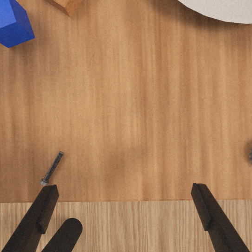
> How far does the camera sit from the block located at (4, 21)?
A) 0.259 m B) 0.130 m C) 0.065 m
B) 0.130 m
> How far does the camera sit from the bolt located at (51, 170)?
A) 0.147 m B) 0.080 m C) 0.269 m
A) 0.147 m
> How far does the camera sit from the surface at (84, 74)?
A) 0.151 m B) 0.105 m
A) 0.151 m
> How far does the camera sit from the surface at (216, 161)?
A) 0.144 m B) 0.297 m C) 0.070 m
A) 0.144 m
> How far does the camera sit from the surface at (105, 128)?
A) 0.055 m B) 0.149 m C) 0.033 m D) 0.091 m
B) 0.149 m
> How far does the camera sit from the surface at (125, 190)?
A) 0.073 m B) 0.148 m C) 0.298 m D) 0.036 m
B) 0.148 m
